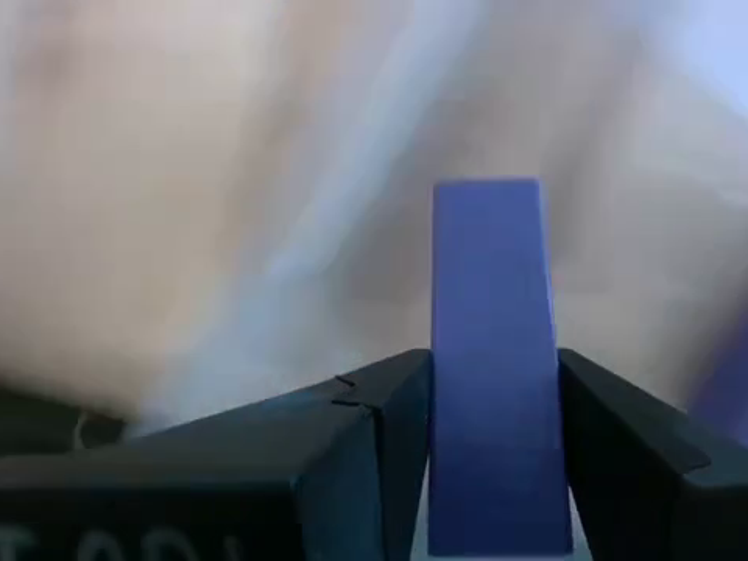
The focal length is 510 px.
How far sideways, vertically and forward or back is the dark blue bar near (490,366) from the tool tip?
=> It's 0.2 centimeters to the left, 0.9 centimeters up and 1.3 centimeters back.
